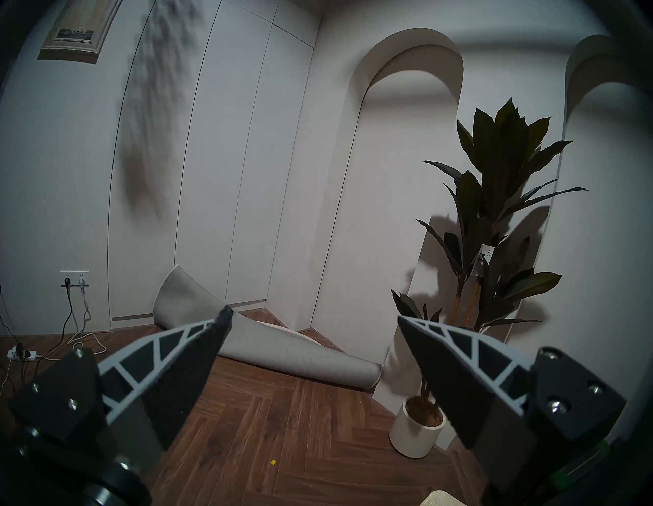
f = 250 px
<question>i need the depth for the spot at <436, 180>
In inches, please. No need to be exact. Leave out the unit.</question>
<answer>54</answer>
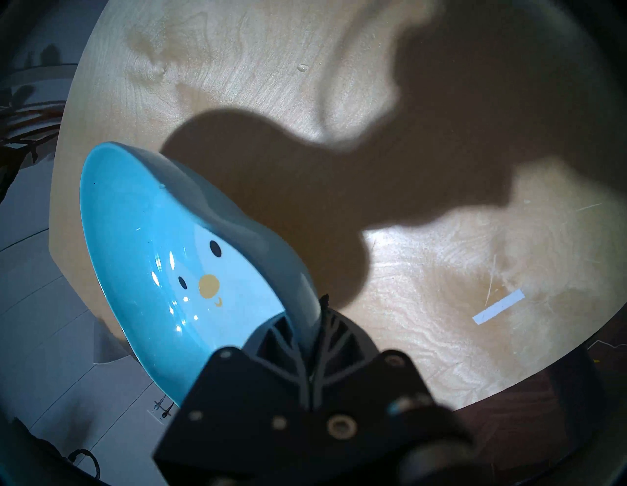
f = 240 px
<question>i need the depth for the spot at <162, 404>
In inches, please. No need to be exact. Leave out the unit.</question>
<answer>64</answer>
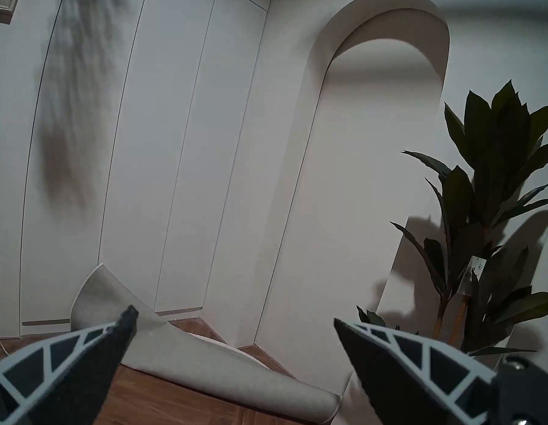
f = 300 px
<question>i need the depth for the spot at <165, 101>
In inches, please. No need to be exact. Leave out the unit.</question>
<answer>64</answer>
